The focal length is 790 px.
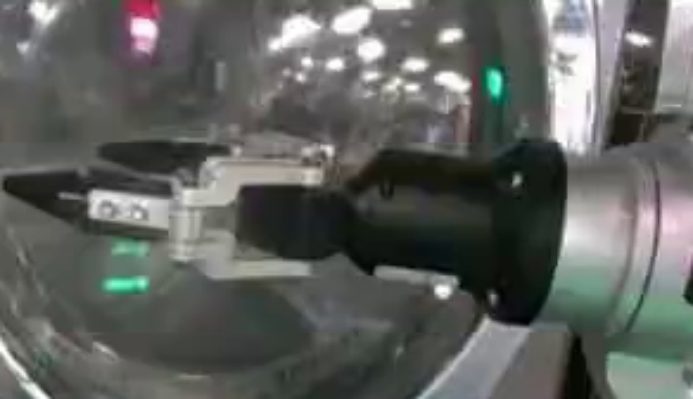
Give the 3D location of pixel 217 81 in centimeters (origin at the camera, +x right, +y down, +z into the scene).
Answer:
(-8.2, -7.3, 48.8)

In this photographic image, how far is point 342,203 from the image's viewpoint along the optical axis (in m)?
0.270

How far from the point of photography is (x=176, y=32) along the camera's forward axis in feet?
1.556

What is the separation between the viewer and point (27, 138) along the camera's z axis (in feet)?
1.442

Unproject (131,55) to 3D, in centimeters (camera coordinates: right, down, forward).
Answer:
(-13.0, -8.7, 46.3)

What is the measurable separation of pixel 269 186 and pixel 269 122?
9.99 inches

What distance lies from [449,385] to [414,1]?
10.62 inches

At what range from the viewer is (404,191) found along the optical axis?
0.893 feet

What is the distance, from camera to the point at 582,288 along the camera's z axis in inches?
10.46

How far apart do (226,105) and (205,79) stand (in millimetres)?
21

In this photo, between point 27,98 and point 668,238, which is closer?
point 668,238

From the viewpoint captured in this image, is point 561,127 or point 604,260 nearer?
point 604,260

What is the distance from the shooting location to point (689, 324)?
26.6cm

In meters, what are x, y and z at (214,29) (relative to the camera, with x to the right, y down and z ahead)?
(-0.083, -0.105, 0.484)

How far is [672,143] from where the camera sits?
0.906 ft

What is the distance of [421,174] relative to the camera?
10.87 inches

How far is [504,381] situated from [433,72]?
0.294 meters

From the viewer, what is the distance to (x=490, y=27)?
0.548 meters

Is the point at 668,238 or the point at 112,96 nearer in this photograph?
the point at 668,238

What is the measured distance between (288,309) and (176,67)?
0.187 meters

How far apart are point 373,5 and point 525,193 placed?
0.290m
